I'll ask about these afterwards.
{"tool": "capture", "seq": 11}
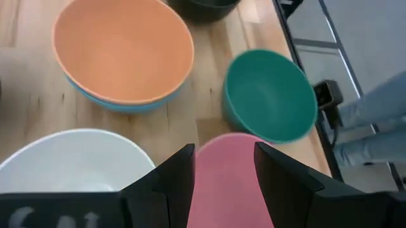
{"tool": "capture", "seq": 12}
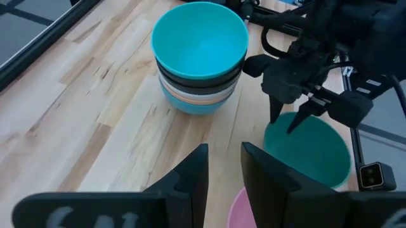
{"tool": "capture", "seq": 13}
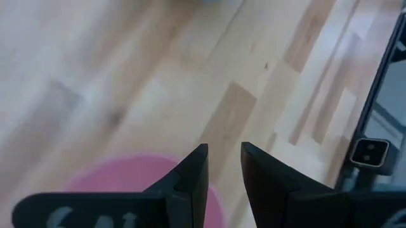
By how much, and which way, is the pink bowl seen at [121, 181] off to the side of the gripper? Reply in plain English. Relative to the jaws, the side-to-side position of the pink bowl seen at [121, 181] is 10.2 cm left.
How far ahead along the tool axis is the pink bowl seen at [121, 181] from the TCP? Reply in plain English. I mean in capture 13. The fingertips would draw even with the pink bowl seen at [121, 181] after a forward move of 8.9 cm.
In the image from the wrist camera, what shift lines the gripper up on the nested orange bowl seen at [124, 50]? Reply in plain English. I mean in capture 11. For a straight-on approach to the nested orange bowl seen at [124, 50], shift the end effector 12.5 cm left and 4.3 cm up.
